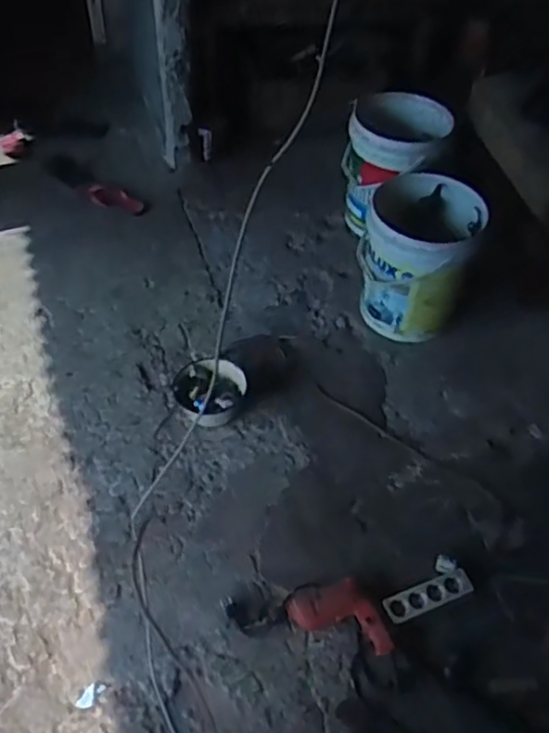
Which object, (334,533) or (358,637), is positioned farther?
(334,533)

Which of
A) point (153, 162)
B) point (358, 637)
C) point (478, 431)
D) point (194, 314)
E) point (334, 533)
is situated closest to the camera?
point (358, 637)

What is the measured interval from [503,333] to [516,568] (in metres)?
0.59

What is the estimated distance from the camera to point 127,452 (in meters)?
1.67

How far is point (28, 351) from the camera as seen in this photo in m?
1.87

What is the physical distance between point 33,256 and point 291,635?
1.37 m

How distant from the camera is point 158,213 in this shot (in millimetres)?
2232

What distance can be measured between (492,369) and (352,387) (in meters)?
0.37

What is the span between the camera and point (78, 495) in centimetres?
160.6

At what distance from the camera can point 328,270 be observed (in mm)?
2100

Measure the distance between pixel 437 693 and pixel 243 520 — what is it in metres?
0.55

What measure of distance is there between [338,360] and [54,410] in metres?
0.75

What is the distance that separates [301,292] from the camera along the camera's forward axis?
2.05 meters

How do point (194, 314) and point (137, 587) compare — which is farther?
point (194, 314)

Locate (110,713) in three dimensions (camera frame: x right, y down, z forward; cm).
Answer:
(-31.2, 66.0, 129.4)

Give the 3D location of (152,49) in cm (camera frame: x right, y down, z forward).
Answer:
(-37.4, -97.2, 214.0)

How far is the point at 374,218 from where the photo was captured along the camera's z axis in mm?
1754

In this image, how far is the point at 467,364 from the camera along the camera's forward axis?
5.949 ft

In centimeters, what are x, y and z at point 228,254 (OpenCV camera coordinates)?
(-14.0, -34.1, 210.5)

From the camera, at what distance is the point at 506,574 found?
1479 mm

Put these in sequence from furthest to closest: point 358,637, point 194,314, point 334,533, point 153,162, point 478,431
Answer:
point 153,162 → point 194,314 → point 478,431 → point 334,533 → point 358,637

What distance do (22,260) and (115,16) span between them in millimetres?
1131

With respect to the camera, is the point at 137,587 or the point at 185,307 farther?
the point at 185,307
